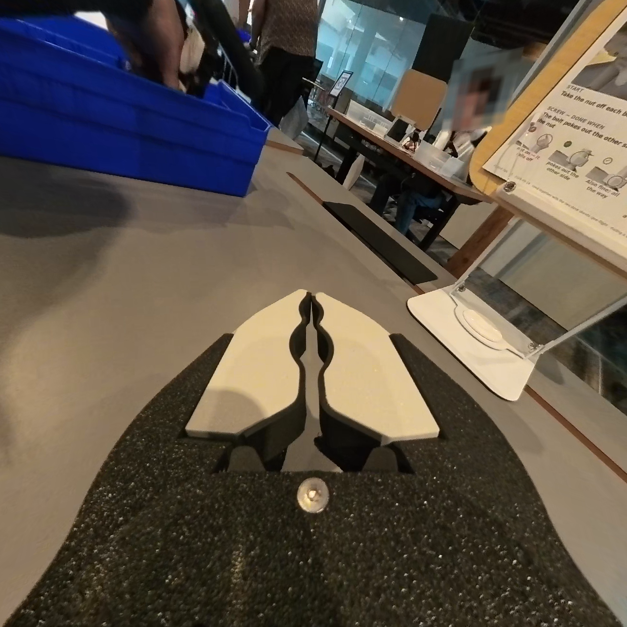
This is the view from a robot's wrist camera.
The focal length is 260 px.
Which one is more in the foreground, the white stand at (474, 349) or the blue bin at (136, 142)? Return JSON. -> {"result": "blue bin"}
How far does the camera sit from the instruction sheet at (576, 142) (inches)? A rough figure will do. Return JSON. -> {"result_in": 11}
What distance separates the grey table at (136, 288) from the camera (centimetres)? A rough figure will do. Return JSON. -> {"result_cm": 21}
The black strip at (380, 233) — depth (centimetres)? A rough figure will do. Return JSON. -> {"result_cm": 53}
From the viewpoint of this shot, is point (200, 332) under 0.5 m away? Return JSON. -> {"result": true}
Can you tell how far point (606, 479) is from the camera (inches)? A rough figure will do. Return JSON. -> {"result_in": 10}
